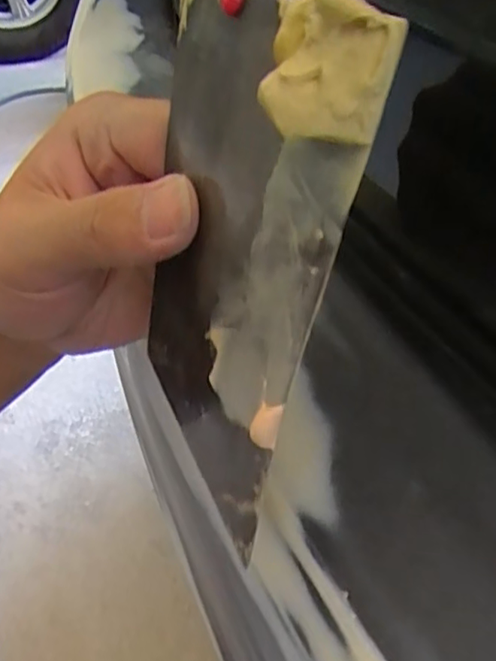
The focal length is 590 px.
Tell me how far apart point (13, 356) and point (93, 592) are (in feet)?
2.05

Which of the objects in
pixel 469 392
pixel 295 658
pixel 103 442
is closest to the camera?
pixel 295 658

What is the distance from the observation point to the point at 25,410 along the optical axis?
0.99 meters

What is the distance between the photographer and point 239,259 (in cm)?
13.9

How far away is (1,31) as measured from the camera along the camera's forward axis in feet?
6.74

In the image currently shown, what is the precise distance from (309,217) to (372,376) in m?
0.10

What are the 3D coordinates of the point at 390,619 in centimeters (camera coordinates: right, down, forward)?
(3.5, 7.1, 14.6)

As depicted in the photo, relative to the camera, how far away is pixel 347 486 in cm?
17.3

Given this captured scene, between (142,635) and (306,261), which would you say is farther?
(142,635)

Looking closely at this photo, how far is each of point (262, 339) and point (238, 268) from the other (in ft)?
0.06

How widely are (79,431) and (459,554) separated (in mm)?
881

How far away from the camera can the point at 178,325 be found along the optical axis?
6.80 inches

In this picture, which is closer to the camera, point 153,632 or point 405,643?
point 405,643

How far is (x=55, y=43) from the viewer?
1947mm

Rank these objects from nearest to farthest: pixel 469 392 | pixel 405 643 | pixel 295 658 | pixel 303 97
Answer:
pixel 303 97 → pixel 405 643 → pixel 295 658 → pixel 469 392

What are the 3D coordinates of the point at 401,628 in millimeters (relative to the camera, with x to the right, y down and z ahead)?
(37, 72, 144)

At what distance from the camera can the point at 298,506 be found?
0.561 ft

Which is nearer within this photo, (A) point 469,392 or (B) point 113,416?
(A) point 469,392

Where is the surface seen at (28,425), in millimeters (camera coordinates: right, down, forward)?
(-358, 154, 974)

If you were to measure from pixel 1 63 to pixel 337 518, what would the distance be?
219.3 centimetres

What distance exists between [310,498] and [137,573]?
69.5cm

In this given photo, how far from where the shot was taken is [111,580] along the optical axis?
0.79m

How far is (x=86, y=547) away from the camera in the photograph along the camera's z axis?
2.682 ft
